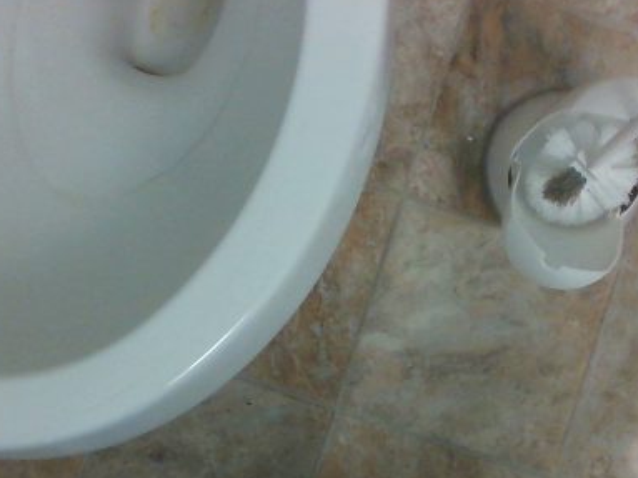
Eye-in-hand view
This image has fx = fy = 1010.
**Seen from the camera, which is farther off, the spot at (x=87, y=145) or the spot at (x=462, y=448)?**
spot at (x=462, y=448)

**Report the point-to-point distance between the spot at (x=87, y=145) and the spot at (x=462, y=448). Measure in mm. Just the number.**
410

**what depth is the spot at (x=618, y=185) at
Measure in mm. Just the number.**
831

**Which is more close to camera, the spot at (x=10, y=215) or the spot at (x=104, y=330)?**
spot at (x=104, y=330)

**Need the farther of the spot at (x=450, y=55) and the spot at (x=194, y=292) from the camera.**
spot at (x=450, y=55)

